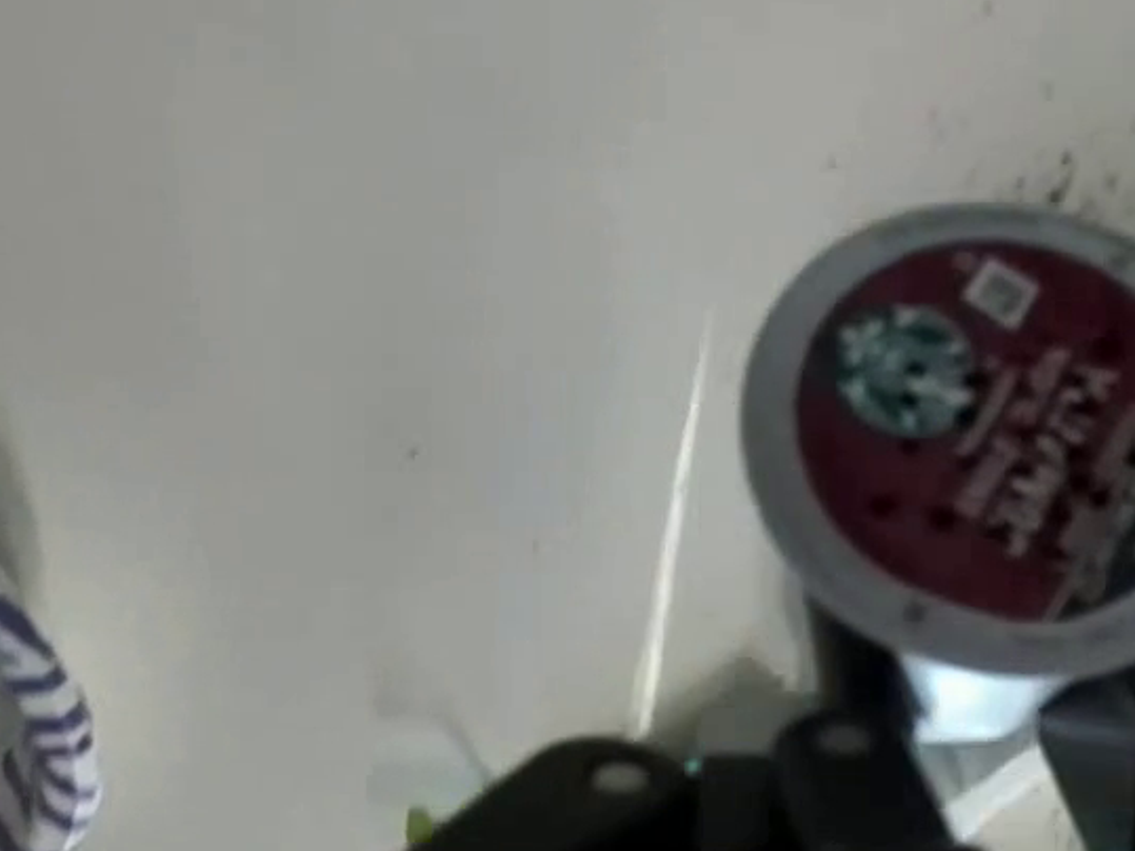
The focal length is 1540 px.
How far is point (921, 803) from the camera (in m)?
0.12
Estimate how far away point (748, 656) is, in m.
0.34
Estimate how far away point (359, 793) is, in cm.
38.3
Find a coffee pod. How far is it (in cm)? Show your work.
Position in the image: (1005, 418)
Opposite edges: (964, 670), (1036, 210)
Apparent span = sqrt((1036 - 964)**2 + (670 - 210)**2) = 466 px
Real span ~ 4.3 cm
Depth = focal length * real span / apparent span = 1540 * 4.3 / 466 = 14.2 cm
